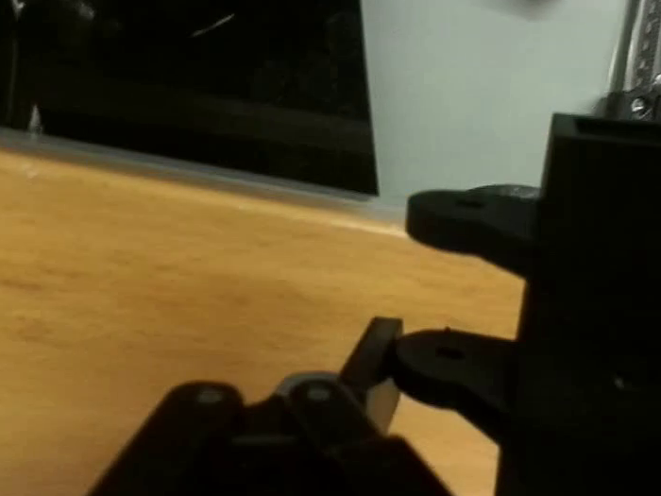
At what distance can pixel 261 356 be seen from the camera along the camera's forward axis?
0.777 feet

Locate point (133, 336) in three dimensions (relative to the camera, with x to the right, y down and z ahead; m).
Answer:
(-0.065, 0.029, 0.228)

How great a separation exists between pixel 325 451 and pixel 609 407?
0.205 ft

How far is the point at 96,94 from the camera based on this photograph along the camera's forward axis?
1.000 ft

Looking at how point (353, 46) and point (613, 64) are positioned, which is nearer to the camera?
point (353, 46)

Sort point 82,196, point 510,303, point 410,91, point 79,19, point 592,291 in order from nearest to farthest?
point 592,291, point 82,196, point 510,303, point 79,19, point 410,91

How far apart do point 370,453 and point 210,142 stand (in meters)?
0.247

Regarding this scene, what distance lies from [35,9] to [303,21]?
114 mm

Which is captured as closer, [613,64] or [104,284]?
[104,284]

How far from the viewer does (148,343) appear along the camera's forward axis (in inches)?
9.02

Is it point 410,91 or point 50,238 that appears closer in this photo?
point 50,238

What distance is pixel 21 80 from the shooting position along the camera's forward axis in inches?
11.70

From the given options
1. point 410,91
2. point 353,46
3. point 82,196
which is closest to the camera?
point 82,196

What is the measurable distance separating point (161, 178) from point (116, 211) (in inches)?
0.72

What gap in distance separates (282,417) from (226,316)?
11.2cm

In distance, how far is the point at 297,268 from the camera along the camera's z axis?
0.232 metres

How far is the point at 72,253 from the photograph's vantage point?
0.218 meters

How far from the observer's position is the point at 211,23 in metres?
0.309

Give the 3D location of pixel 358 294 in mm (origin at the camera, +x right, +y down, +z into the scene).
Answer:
(10, 16, 238)

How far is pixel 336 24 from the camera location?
322 millimetres

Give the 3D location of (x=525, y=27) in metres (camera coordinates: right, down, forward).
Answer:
(0.106, -0.120, 0.379)

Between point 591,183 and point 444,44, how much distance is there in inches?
10.66

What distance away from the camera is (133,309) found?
226 mm
